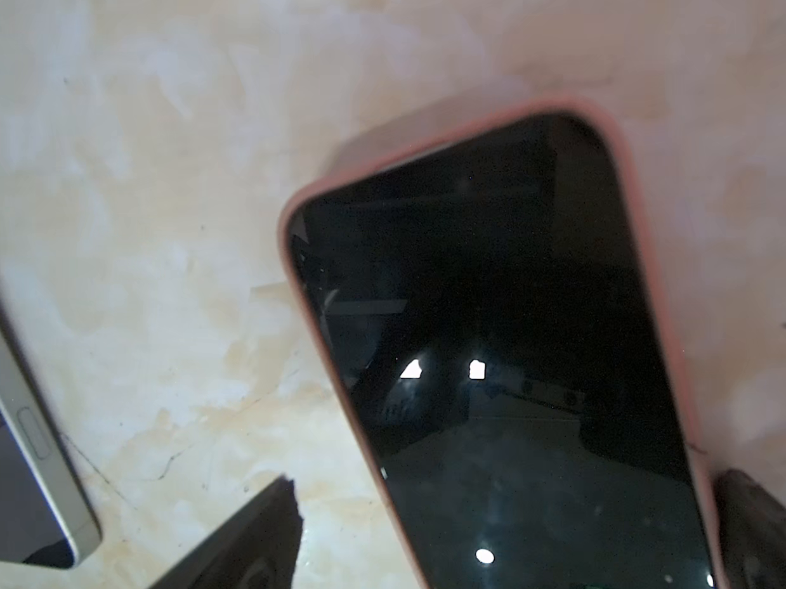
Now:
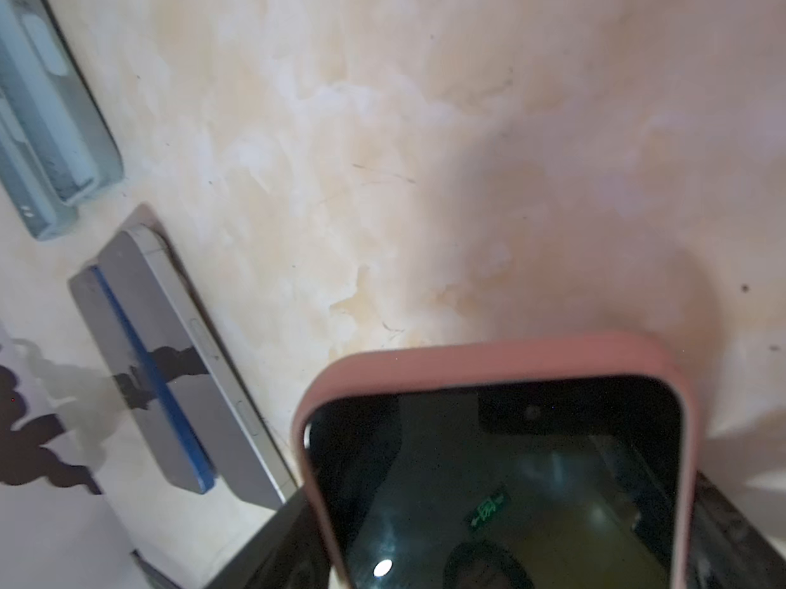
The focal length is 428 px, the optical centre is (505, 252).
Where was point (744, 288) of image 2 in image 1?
[784, 325]
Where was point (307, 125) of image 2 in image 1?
[295, 50]
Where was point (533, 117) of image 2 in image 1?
[624, 123]
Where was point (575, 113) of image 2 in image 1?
[672, 131]
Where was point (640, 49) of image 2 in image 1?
[756, 89]
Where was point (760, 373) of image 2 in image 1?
[777, 401]
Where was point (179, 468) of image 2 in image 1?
out of view
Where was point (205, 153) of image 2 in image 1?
[72, 37]
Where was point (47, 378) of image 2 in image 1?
out of view
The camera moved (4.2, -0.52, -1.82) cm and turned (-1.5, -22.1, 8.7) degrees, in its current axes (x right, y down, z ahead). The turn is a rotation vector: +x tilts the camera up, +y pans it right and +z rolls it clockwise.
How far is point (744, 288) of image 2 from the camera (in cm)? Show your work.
Same point in image 1: (784, 325)
Lens distortion: small
With the camera's turn undone = (784, 325) rotated by (1.5, 22.1, -8.7) degrees = (1131, 265)
Disparity in x = 1131 - 744 = 387 px
Pixels from centre = 1131 - 505 = 626 px
Depth = (focal length * move right - pixels from centre * move ahead) / disparity = (428 * 4.2 - 626 * (-1.82)) / 387 = (1797.6 - (-1139.32)) / 387 = 2936.92 / 387 = 7.6 cm
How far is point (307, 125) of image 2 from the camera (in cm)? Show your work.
Same point in image 1: (295, 50)
Lens distortion: small, but non-square pixels can throw off triangulation
Depth: about 12.0 cm
